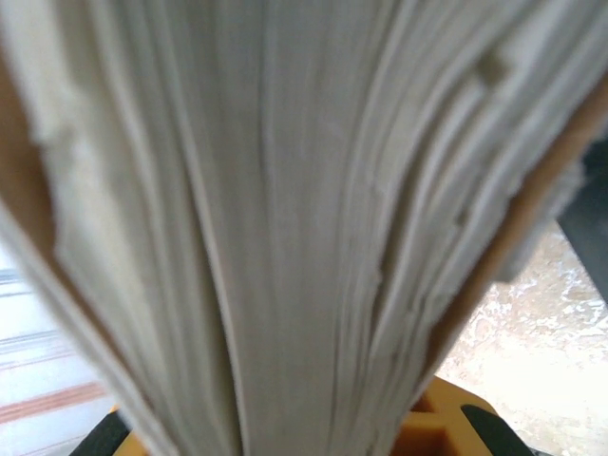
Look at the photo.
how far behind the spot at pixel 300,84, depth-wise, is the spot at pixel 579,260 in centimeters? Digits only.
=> 15.8
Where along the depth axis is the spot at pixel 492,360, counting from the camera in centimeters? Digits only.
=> 24.8
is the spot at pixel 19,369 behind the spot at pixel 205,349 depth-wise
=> Yes.
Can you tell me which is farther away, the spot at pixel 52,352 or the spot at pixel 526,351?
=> spot at pixel 52,352
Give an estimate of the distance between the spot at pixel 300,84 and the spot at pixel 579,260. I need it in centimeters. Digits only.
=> 22.3
